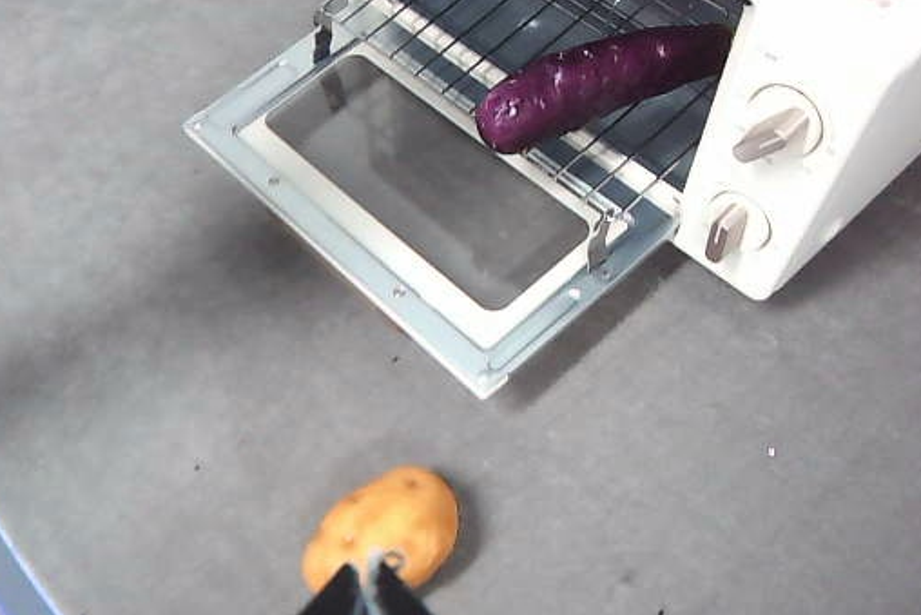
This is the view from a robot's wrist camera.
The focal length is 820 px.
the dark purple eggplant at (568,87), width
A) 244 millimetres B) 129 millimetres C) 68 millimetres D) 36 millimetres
D
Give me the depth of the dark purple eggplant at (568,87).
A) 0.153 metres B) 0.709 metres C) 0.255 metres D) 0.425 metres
D
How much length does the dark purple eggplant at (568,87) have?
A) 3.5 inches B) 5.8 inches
B
